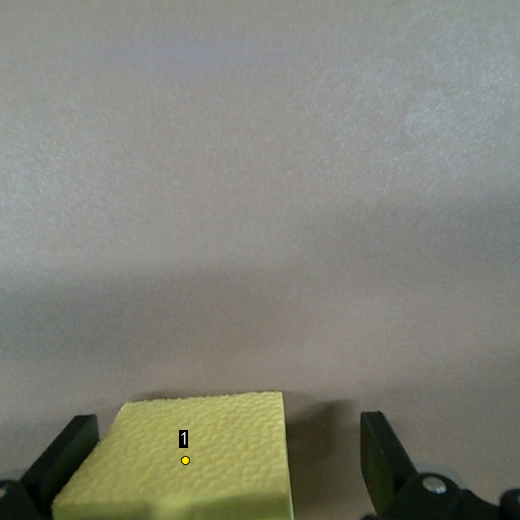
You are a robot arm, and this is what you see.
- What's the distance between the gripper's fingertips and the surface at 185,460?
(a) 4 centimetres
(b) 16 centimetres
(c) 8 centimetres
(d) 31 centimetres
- a
